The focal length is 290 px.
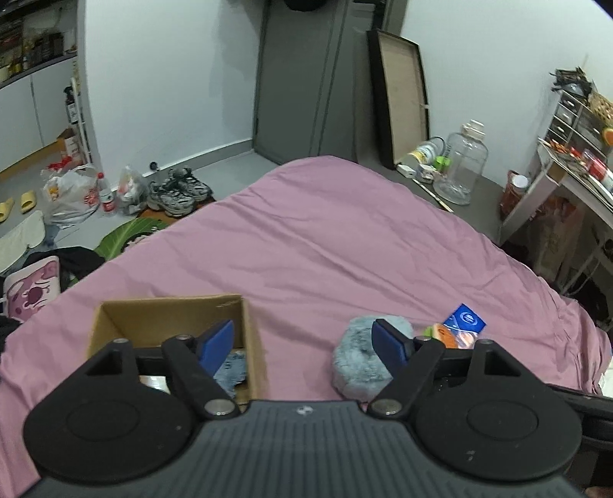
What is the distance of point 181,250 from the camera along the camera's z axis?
38.8 centimetres

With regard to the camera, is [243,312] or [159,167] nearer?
[243,312]

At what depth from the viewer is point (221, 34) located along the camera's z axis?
995 mm

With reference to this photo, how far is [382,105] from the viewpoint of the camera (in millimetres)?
650

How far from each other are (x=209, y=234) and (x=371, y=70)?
1.900ft

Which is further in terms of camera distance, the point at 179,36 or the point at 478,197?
the point at 179,36

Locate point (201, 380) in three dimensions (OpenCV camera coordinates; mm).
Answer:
(-28, 34, 69)

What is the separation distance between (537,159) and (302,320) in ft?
2.89

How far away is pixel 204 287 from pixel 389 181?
442 millimetres

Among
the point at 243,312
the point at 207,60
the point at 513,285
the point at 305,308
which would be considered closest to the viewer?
the point at 243,312

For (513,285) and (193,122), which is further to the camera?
(193,122)

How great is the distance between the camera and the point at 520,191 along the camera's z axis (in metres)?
0.55

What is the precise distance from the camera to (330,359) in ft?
0.97

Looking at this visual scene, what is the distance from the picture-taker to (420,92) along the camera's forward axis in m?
0.82

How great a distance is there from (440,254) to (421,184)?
12.07 inches

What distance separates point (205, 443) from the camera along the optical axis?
0.05 m

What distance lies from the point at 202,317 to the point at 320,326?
137 mm

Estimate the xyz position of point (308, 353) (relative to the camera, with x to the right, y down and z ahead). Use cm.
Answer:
(0.6, 10.7, 30.0)

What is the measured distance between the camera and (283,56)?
1.15m

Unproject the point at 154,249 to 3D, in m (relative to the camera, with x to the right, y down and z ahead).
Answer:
(-0.221, -0.010, 0.384)

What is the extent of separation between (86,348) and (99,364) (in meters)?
0.28

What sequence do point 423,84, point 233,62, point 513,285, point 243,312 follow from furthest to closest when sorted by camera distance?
point 233,62 → point 423,84 → point 513,285 → point 243,312

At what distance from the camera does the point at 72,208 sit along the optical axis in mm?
931
